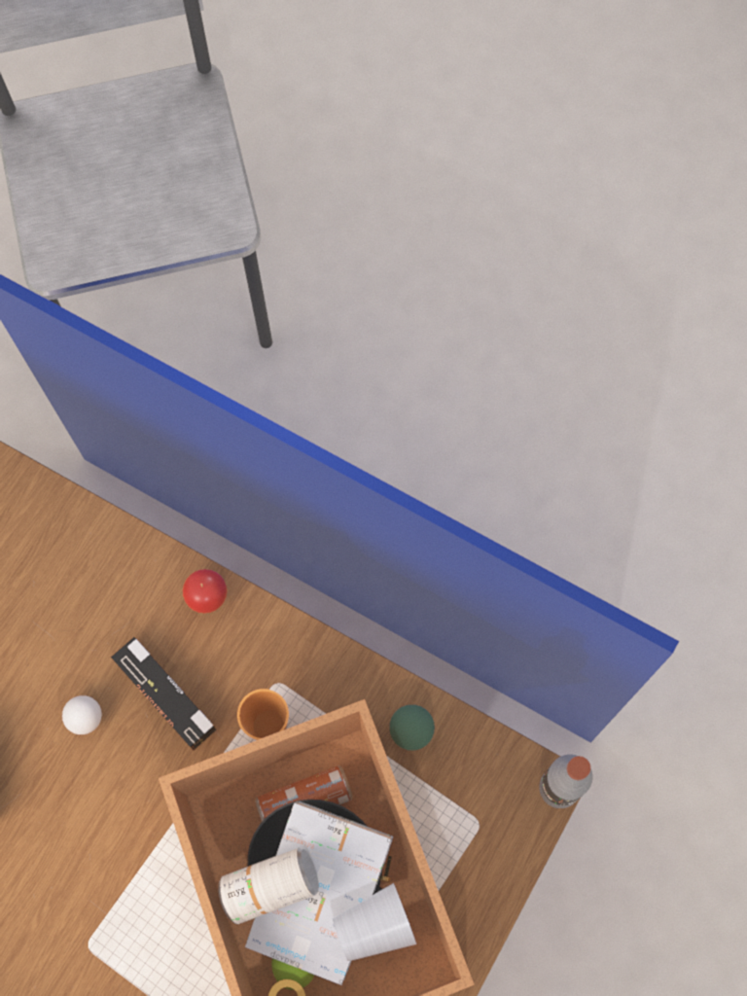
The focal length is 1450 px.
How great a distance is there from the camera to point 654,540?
2.96 metres

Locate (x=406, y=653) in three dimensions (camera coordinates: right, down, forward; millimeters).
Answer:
(65, 310, 2889)

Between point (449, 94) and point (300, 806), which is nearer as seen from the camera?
point (300, 806)

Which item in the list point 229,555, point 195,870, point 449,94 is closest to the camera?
point 195,870

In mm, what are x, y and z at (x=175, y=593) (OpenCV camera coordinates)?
(-304, 147, 2223)

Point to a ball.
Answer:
(411, 727)

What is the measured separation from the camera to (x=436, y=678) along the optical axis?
9.425ft

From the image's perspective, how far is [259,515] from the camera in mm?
2622

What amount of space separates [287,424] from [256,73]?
0.86 metres

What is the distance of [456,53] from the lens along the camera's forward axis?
3.32 m

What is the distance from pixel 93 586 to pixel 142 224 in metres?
0.78

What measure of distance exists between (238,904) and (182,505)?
1.13 metres

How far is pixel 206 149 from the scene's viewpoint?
272.0cm

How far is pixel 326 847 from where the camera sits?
1973 millimetres

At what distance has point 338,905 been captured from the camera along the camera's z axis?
196.4 centimetres

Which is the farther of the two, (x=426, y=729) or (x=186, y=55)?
(x=186, y=55)

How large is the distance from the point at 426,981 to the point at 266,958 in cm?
22.8

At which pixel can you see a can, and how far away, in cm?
(268, 885), 191.5 cm

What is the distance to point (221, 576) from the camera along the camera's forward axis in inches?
86.38
